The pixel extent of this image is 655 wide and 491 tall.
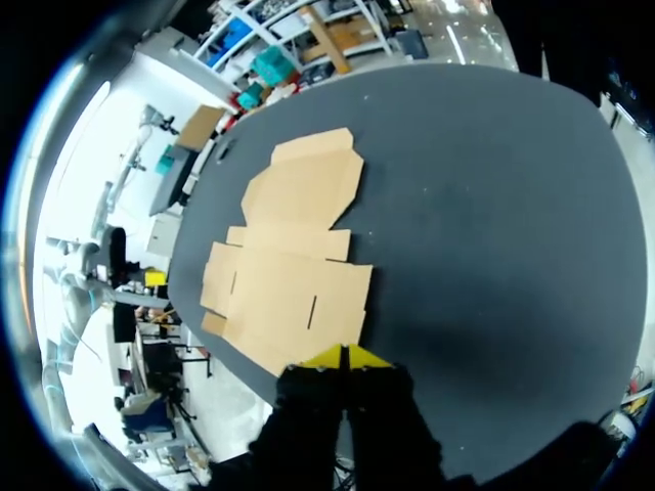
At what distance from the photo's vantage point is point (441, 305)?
0.20 m

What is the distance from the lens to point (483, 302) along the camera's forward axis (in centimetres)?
17.6

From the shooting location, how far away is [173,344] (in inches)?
53.33

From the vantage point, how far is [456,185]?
21.2 centimetres

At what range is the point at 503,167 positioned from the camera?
0.606ft

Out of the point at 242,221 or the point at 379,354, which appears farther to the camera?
the point at 242,221

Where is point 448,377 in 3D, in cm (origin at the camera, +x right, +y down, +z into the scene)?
(10.7, 11.6, 17.5)

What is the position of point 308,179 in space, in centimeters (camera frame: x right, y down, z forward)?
(-5.5, -13.4, 32.5)

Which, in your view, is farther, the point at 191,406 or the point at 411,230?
the point at 191,406

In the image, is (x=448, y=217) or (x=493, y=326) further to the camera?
(x=448, y=217)

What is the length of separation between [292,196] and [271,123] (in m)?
0.31

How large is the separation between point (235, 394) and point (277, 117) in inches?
74.71

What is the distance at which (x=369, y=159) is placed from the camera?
0.28 metres

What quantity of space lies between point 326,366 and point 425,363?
155 millimetres

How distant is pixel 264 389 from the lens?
284 millimetres

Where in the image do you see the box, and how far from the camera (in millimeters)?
(292, 256), 305 millimeters

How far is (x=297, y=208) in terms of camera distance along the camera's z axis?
1.054 feet

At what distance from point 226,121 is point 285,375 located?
389.0cm
